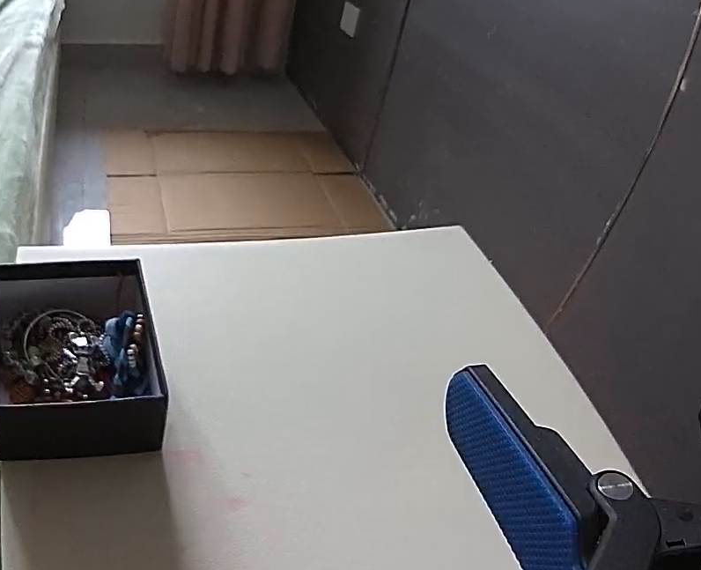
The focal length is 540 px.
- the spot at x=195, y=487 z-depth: 0.297m.
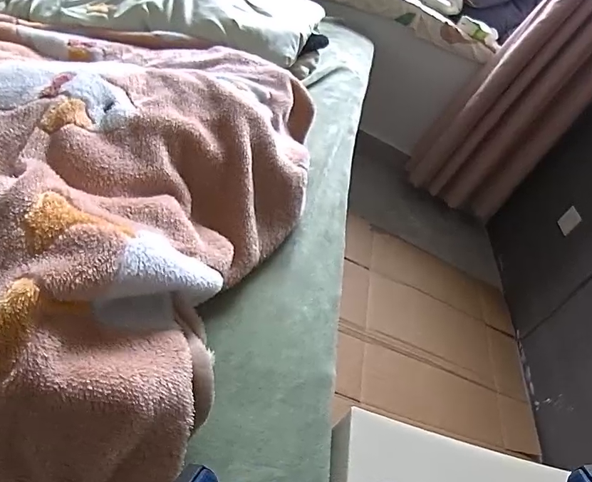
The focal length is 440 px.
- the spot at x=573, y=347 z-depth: 1.013m.
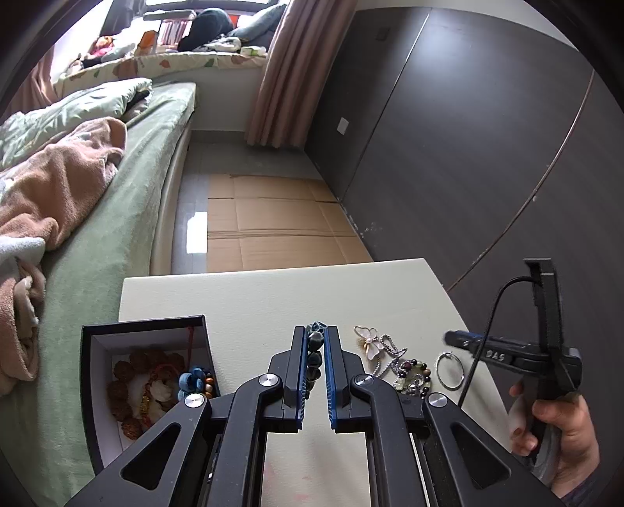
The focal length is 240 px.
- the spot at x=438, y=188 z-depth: 0.693m.
